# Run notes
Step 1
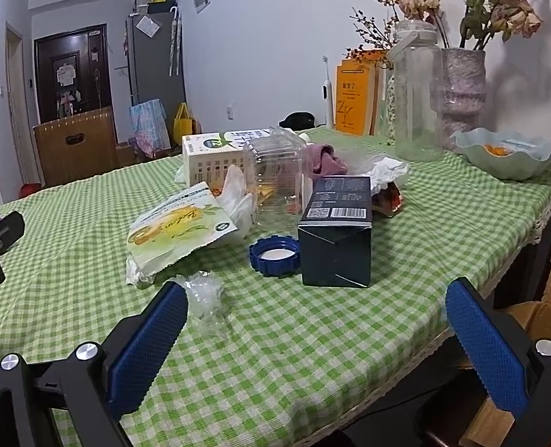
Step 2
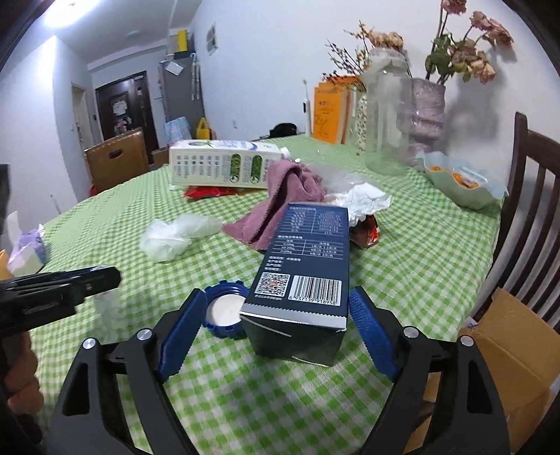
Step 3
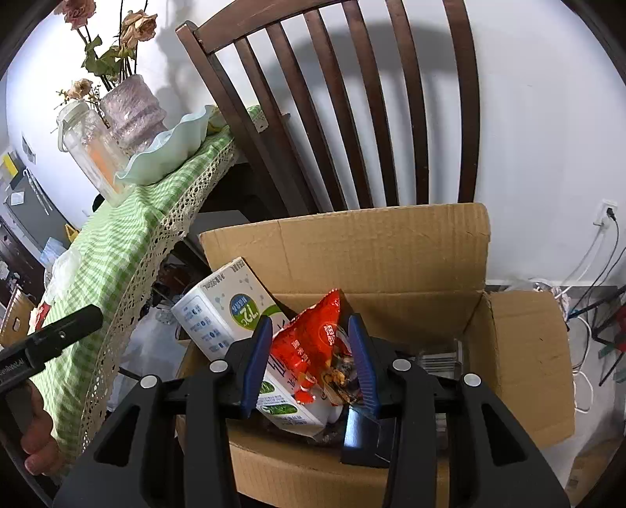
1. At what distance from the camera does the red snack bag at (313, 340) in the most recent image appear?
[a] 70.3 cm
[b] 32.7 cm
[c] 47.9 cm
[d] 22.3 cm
d
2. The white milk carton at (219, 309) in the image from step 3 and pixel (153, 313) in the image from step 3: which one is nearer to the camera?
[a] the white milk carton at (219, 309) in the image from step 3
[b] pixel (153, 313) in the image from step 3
a
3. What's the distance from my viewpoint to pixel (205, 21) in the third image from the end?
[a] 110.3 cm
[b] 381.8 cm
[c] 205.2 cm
c
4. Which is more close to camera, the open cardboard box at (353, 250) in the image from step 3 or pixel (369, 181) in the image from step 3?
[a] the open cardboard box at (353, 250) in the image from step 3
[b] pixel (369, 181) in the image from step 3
a
